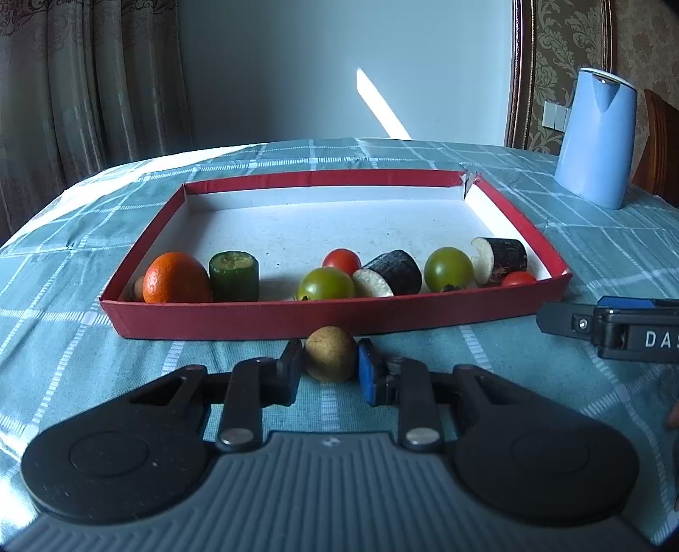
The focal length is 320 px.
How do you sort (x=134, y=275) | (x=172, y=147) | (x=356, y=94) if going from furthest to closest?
(x=172, y=147) → (x=356, y=94) → (x=134, y=275)

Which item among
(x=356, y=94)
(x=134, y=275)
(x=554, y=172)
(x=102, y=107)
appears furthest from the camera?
(x=356, y=94)

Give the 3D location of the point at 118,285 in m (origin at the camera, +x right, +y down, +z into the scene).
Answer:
(-0.138, 0.010, 0.172)

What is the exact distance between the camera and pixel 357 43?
2.774 feet

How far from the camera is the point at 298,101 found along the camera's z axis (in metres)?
1.001

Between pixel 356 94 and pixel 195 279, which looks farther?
pixel 356 94

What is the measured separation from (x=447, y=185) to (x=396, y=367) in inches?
10.64

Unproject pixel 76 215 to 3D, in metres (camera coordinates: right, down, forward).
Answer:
(-0.361, -0.077, 0.337)

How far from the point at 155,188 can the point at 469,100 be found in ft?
3.162

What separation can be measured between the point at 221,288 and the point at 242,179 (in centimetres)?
15.7

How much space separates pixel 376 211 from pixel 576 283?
199 mm

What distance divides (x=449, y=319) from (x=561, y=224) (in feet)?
0.784

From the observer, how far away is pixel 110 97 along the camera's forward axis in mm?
666

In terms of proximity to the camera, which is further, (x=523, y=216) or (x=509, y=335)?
(x=523, y=216)

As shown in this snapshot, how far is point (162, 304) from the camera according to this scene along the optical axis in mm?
150

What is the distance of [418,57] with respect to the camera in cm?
83.1

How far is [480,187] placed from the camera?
0.988 ft

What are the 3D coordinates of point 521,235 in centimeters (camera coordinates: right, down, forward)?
(16.3, -3.0, 23.4)

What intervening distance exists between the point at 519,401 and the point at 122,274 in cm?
22.3

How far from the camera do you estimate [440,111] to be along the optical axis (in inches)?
36.14

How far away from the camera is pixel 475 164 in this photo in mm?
454

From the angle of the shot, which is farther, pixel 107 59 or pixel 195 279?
pixel 107 59

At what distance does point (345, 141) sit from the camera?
56.0 centimetres
